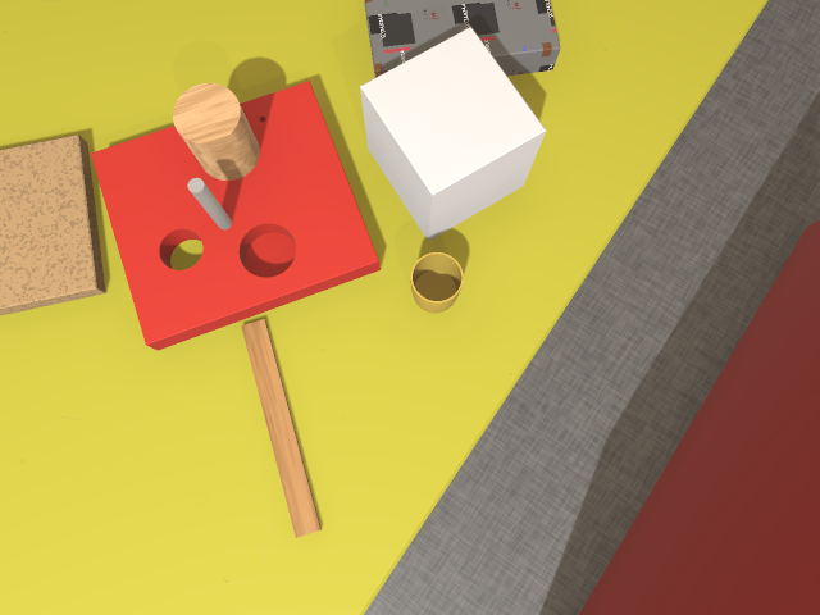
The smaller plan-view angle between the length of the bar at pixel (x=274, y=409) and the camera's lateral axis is 73 degrees.
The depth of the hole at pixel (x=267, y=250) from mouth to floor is 16 millimetres.
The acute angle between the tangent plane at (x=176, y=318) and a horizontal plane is 0 degrees.
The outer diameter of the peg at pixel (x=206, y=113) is 37 millimetres.
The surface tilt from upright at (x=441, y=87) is 90 degrees.
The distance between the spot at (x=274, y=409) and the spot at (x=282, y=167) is 148 millimetres.
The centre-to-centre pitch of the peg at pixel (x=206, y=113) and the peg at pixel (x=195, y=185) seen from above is 46 millimetres.
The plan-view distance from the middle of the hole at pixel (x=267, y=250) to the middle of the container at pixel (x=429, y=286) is 103 millimetres.
